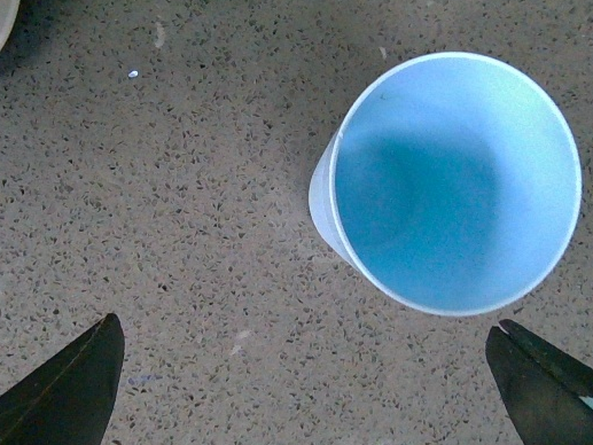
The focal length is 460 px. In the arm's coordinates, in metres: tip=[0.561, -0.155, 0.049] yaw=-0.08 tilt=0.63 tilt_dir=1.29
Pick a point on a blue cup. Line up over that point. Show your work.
Blue cup: at (486, 221)
Spot straight below the gripper: (241, 305)
Gap right in the image ≈ 0.075 m
Gap up in the image ≈ 0.033 m
Image right, in the arm's axes = (cos(yaw), sin(yaw)) = (cos(-0.08), sin(-0.08)) = (0.997, -0.080)
Image up, in the arm's axes = (-sin(yaw), cos(yaw)) = (0.080, 0.997)
Move = gap right * image right + gap up * image up = 0.075 * (0.997, -0.080) + 0.033 * (0.080, 0.997) = (0.077, 0.027) m
Goal = tip + move = (0.561, -0.155) + (0.077, 0.027) = (0.638, -0.128) m
Distance to move = sqrt(0.077^2 + 0.027^2) = 0.082 m
Already lined up (within 0.02 m)? 0.082 >= 0.02, so no
